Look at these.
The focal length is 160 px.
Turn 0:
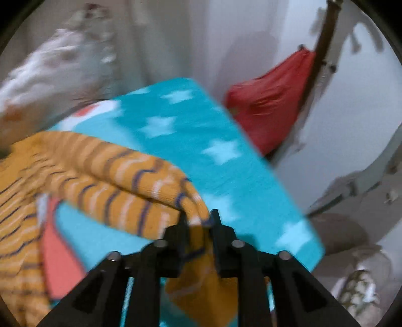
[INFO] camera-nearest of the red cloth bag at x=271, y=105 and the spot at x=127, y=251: The spot at x=127, y=251
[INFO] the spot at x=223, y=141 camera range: 231 mm
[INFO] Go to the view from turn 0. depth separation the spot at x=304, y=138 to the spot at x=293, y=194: 165 mm
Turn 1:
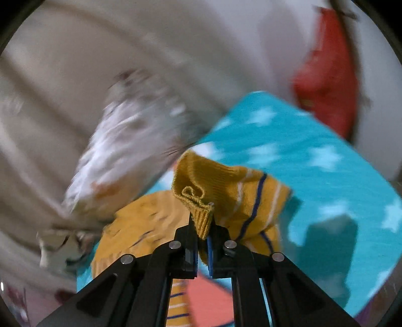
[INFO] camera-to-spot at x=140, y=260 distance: 66 mm
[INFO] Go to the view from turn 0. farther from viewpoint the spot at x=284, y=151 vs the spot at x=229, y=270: The spot at x=284, y=151
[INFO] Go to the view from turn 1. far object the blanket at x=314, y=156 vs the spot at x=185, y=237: The blanket at x=314, y=156
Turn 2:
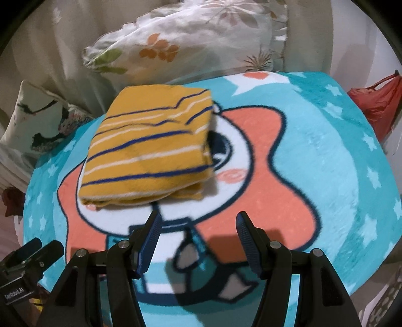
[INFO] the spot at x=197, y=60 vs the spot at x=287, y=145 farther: The spot at x=197, y=60
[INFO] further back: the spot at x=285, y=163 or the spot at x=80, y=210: The spot at x=80, y=210
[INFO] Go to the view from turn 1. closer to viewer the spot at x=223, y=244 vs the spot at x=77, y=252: The spot at x=223, y=244
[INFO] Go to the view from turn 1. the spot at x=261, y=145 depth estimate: 272 mm
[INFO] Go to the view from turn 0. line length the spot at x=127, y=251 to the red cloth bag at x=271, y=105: 459 mm
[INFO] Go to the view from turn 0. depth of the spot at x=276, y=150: 625 mm
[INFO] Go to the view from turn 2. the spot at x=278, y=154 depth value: 204 mm
